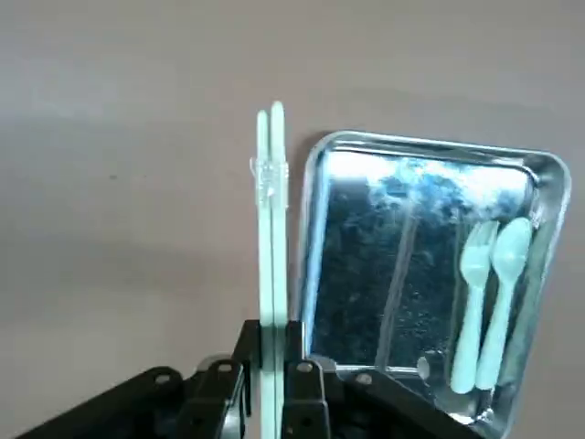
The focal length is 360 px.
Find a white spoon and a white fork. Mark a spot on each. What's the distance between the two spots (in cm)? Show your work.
White spoon: at (513, 242), depth ≈ 28.6 cm
White fork: at (473, 265), depth ≈ 28.9 cm
Offset across the image ≈ 3.6 cm
Depth offset = 28.9 − 28.6 = 0.3 cm
Straight-line distance = √(offset across the image² + depth offset²) = √(3.6² + 0.3²) = 3.6 cm
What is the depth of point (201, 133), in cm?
25.2
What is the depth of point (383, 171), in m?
0.269
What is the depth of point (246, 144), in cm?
25.7
